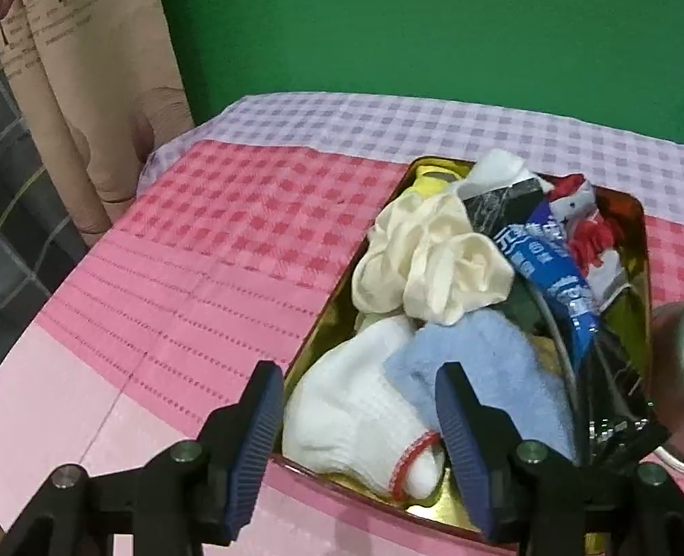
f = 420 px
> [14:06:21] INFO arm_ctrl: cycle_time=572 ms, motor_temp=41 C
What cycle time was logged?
The logged cycle time was 572 ms.
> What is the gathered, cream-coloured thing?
A scrunchie-like bunch of fabric
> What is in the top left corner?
It is a piece of creased brown paper or cardboard with some printing on it.
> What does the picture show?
A gripper is held over a gold tray of cloth items and a wrapper, on a pink and checked tablecloth in front of a green background.
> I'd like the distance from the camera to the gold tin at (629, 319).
22 cm.
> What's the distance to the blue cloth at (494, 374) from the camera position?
16 cm.
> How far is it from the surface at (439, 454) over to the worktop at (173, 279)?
26 cm.
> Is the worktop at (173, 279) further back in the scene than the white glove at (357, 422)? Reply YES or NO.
YES.
